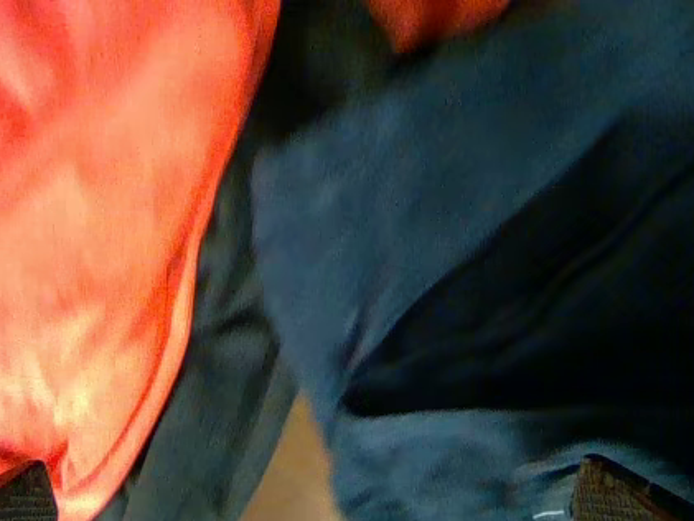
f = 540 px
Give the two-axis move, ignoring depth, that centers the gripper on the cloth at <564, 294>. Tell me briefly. Move 2.8 inches to the right and 0.3 inches up.
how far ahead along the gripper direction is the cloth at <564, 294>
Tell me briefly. Around 2.6 inches forward.
